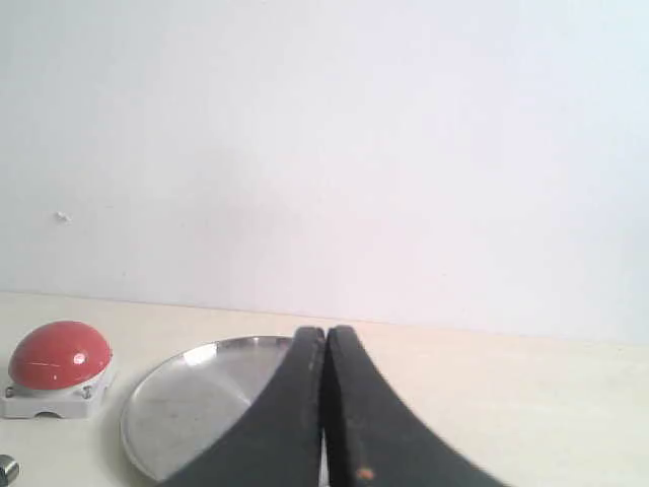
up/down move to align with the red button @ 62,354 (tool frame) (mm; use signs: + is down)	190
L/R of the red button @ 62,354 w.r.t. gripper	left
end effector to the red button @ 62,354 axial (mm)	277
